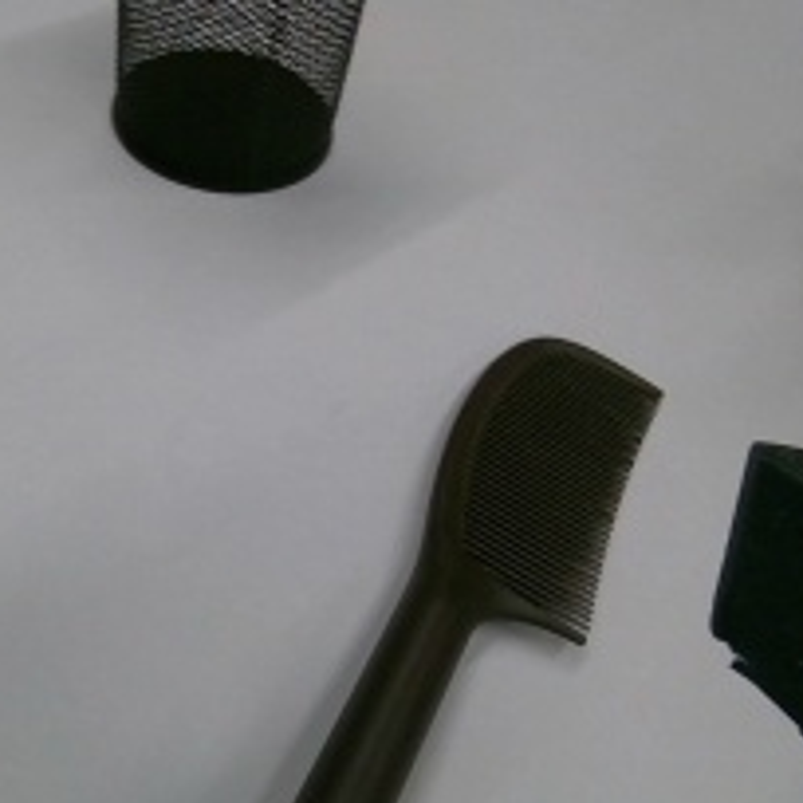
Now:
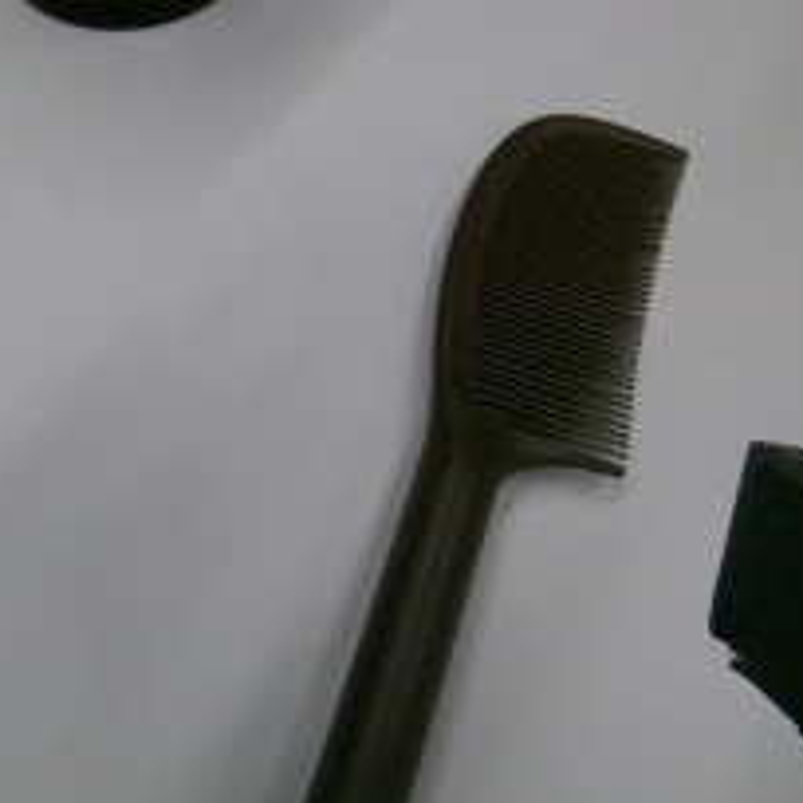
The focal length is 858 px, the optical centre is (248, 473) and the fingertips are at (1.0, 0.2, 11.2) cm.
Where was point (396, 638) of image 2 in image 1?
[365, 739]
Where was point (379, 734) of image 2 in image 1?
out of view
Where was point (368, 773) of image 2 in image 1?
out of view
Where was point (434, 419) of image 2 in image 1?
[425, 556]
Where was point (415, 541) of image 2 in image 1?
[394, 657]
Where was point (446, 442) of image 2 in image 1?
[433, 577]
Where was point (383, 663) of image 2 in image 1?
[350, 759]
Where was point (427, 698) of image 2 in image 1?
[385, 801]
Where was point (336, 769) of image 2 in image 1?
out of view
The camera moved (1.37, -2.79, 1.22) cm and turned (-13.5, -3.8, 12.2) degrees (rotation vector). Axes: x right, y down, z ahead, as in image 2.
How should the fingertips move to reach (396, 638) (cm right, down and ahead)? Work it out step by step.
Match in image 1: (365, 739)
Lens distortion: small
Without the rotation = (365, 739) rotated by (13.5, 3.8, -12.2) degrees = (449, 497)
Shift in y = 497 - 638 = -141 px
Pixels from centre = 497 - 473 = 24 px
Depth = (focal length × move down - pixels from centre × move ahead) / shift = (858 × (-2.79) - 24 × 1.22) / (-141) = (-2393.82 - 29.28) / (-141) = -2423.1 / (-141) = 17.2 cm
Right of the camera = (x - centre x) × depth / focal length = (396 - 248) × 17.2 / 858 = 3.0 cm
Down from the camera = (y - centre y) × depth / focal length = (638 - 473) × 17.2 / 858 = 3.3 cm
From the fingertips = (right, down, depth) - fingertips = (3.0, 3.3, 17.2) - (1.0, 0.2, 11.2) = (2.0, 3.1, 6.0) cm
Would the fingertips close on that exact spot? no
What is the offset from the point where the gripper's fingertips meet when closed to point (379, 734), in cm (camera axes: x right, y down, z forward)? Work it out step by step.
Match in image 1: out of view, so can't triangulate
Depth ≈ 16.3 cm
Right of the camera = (x - centre x) × depth / focal length = (379 - 248) × 16.3 / 858 = 2.5 cm
Down from the camera = (y - centre y) × depth / focal length = (734 - 473) × 16.3 / 858 = 5.0 cm
From the fingertips = (right, down, depth) - fingertips = (2.5, 5.0, 16.3) - (1.0, 0.2, 11.2) = (1.5, 4.8, 5.1) cm
Would the fingertips close on that exact spot? no
